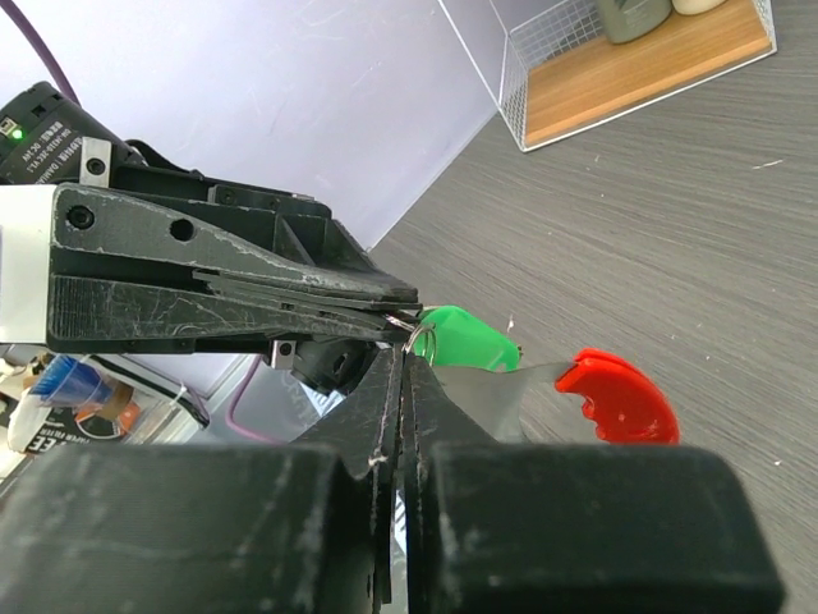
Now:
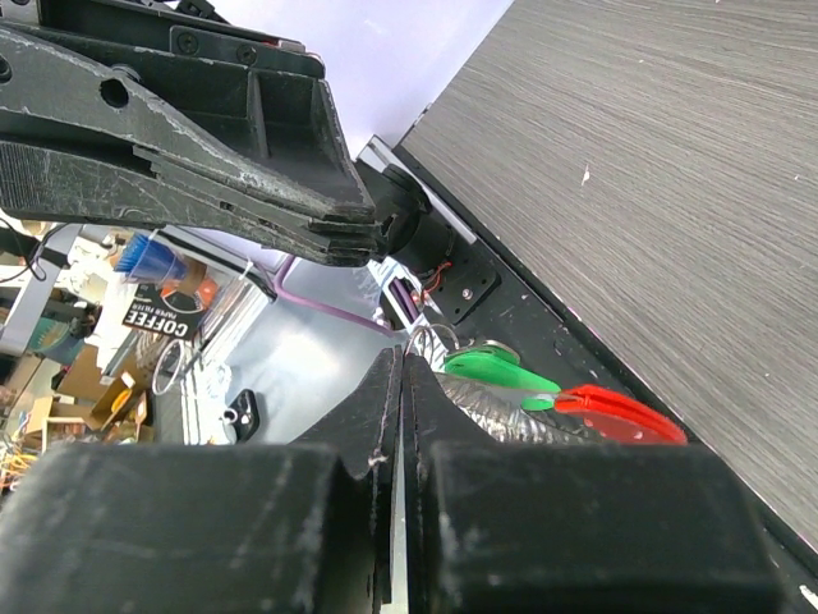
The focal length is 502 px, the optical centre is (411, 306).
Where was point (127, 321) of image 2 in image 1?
[30, 448]
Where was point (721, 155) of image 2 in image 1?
[617, 314]
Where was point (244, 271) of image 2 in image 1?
[176, 396]
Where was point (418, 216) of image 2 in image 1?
[364, 354]
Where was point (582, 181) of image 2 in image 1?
[507, 328]
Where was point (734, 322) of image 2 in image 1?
hidden
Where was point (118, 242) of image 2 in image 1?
[36, 362]
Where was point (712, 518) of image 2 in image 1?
on the gripper
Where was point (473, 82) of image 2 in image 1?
[410, 234]
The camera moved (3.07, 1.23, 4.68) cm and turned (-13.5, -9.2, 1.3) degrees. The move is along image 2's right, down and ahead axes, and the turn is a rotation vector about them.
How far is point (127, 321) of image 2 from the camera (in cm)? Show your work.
Same point in image 1: (30, 448)
Lens distortion: small
Without the rotation = (30, 448) rotated by (13.5, 9.2, -1.3) degrees = (156, 325)
Shift in x = 156 - 127 = 29 px
Pixels from centre = 156 - 411 = -255 px
Depth = (focal length * move right - pixels from centre * move ahead) / shift = (502 * 3.07 - (-255) * 4.68) / 29 = (1541.14 - (-1193.4)) / 29 = 2734.54 / 29 = 94.3 cm
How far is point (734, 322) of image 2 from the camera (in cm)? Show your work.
Same point in image 1: hidden, so can't triangulate
Depth ≈ 33.6 cm
